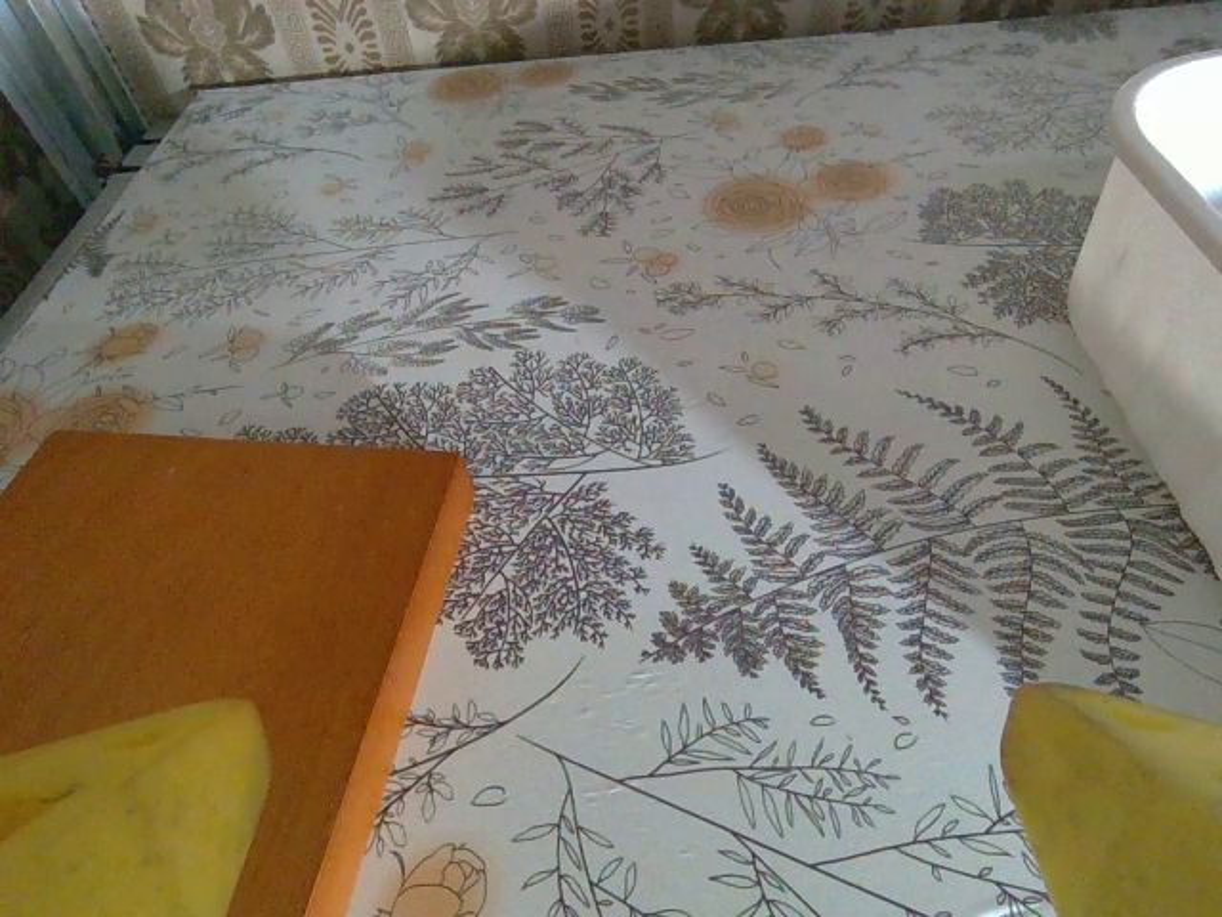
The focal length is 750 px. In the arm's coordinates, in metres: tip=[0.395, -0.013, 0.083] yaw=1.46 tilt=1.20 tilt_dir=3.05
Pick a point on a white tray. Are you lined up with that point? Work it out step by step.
White tray: at (1148, 281)
Where the gripper would land, going straight down: (653, 872)
Gap right in the picture ~ 0.125 m
Gap up in the picture ~ 0.113 m
Picture right, in the arm's axes = (cos(yaw), sin(yaw)) = (cos(1.46), sin(1.46)) = (0.111, 0.994)
Picture up, in the arm's axes = (-sin(yaw), cos(yaw)) = (-0.994, 0.111)
Move = gap right * picture right + gap up * picture up = 0.125 * (0.111, 0.994) + 0.113 * (-0.994, 0.111) = (-0.098, 0.137) m
New position = tip + move = (0.395, -0.013) + (-0.098, 0.137) = (0.297, 0.124) m
Length of the move = sqrt((-0.098)**2 + 0.137**2) = 0.168 m
Lined up (within 0.02 m)? 0.168 >= 0.02, so no
